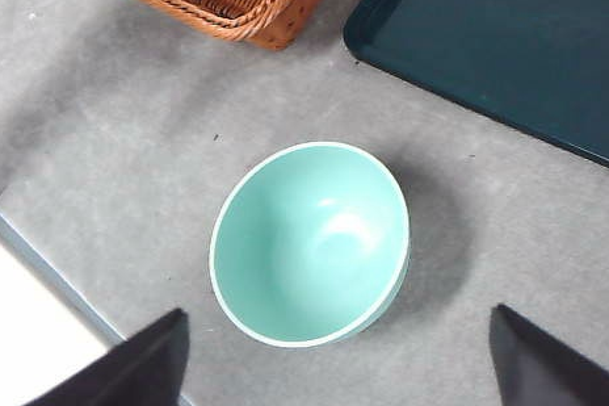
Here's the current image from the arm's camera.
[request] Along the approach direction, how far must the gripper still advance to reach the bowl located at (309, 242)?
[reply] ~24.0 centimetres
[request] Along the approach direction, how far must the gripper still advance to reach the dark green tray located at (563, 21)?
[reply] ~29.4 centimetres
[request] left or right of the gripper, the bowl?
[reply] left
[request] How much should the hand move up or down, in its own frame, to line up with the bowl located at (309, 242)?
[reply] down 10.3 centimetres
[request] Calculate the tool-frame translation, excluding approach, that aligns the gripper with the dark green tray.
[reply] right 14.6 centimetres, up 3.0 centimetres
